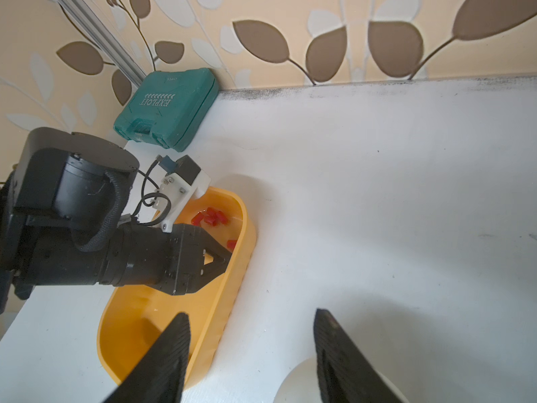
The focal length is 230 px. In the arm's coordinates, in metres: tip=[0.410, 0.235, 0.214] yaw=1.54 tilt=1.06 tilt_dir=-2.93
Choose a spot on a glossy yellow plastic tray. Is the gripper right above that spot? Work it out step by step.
Glossy yellow plastic tray: pixel (141, 309)
Spot straight below the gripper: (320, 339)
Error right in the picture ≈ -0.263 m
Error up in the picture ≈ 0.036 m
Picture right, in the arm's axes = (cos(yaw), sin(yaw)) = (cos(1.54), sin(1.54)) = (0.031, 1.000)
Picture up, in the arm's axes = (-sin(yaw), cos(yaw)) = (-1.000, 0.031)
Move = error right × picture right + error up × picture up = -0.263 × (0.031, 1.000) + 0.036 × (-1.000, 0.031) = (-0.044, -0.262) m
Target = tip + move = (0.410, 0.235) + (-0.044, -0.262) = (0.366, -0.027) m
Distance to move = √((-0.044)² + (-0.262)²) = 0.266 m
Lined up (within 0.02 m)? 0.266 ≥ 0.02, so no
